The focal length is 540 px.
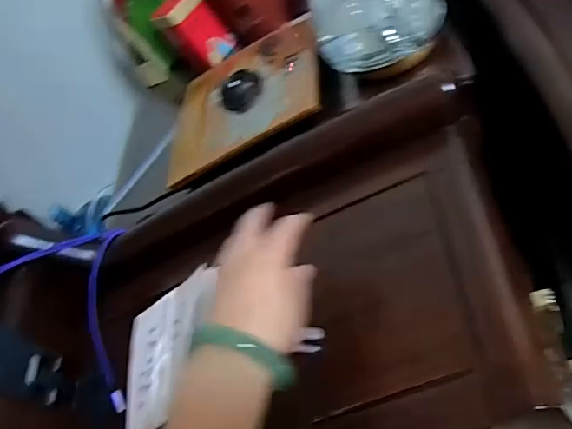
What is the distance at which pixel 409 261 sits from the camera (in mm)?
434

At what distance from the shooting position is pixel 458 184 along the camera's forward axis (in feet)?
1.453

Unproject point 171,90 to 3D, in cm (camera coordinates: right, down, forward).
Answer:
(-23.8, -24.3, 103.4)

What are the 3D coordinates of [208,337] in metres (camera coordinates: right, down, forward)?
(-0.055, 0.081, 0.357)

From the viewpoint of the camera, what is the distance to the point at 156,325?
0.535 m

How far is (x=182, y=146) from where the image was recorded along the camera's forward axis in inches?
28.73

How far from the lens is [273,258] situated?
382mm

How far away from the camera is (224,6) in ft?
2.735

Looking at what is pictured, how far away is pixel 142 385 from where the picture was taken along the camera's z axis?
51.4 centimetres

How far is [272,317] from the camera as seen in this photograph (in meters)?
0.355

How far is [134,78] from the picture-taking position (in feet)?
3.390
